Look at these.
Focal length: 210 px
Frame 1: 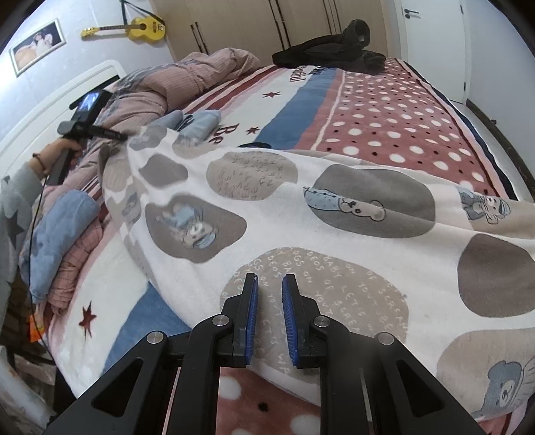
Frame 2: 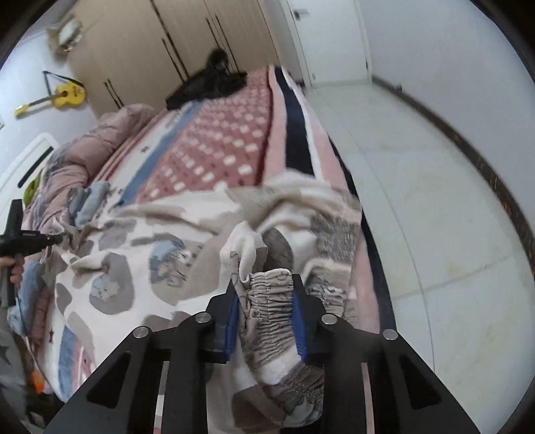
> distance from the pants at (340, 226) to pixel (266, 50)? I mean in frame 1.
Best guess: 197.7 cm.
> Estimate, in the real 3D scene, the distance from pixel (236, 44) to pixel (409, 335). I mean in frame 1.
That's roughly 219.6 cm.
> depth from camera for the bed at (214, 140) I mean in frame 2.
37.8 cm from the camera.
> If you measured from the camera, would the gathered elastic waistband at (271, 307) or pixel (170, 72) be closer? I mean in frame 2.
It's the gathered elastic waistband at (271, 307).
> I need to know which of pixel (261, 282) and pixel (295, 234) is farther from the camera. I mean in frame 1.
Pixel (295, 234) is further.
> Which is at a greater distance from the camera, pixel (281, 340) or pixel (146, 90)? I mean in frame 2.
Probably pixel (146, 90).
